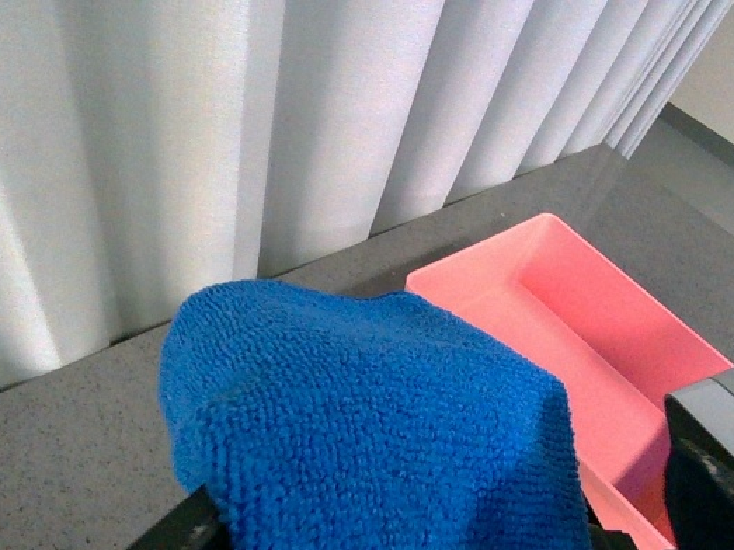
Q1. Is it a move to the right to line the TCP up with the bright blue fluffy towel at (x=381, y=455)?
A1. no

